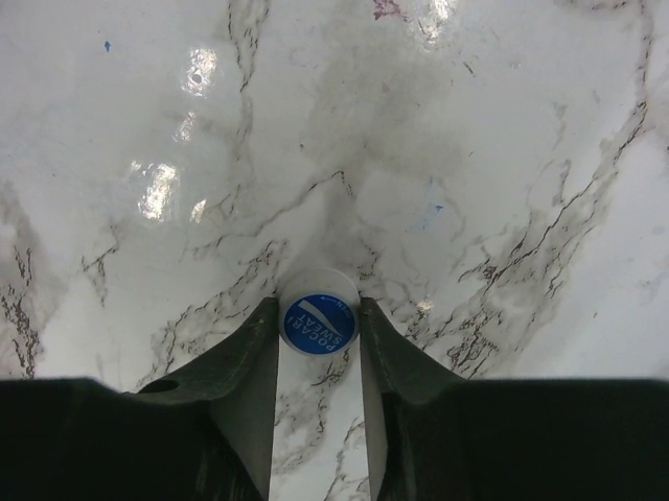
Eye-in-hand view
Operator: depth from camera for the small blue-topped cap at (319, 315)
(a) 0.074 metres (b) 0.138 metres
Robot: (b)
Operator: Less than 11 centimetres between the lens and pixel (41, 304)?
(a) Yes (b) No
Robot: (b)
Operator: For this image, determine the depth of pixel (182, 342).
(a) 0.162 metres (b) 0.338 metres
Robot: (a)
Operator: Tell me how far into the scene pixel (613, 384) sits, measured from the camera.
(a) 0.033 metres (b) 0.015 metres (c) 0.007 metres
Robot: (a)
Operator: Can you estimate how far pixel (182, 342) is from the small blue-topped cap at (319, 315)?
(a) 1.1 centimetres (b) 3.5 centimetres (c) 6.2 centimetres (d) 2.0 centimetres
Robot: (c)
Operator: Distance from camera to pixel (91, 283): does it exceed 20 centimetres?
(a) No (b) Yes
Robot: (a)
